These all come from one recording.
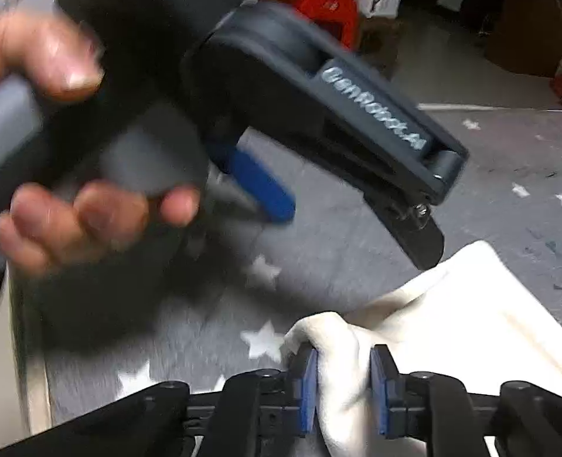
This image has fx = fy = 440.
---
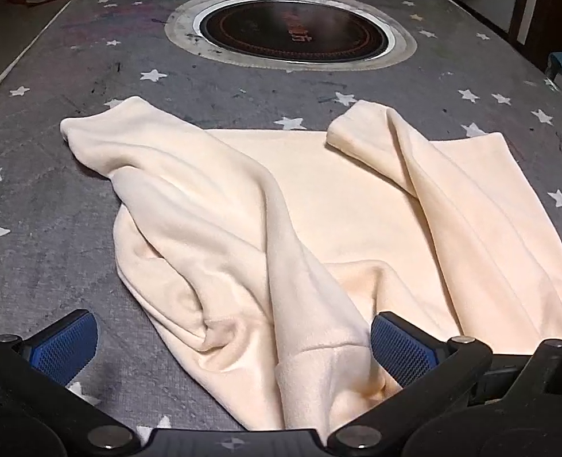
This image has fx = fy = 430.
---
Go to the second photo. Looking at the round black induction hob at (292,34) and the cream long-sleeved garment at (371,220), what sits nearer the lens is the cream long-sleeved garment.
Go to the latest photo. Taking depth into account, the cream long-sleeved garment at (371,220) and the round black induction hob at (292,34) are 0.33 metres apart.
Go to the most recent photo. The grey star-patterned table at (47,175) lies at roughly 0.27 metres from the camera.
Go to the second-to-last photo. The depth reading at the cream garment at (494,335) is 0.20 metres.
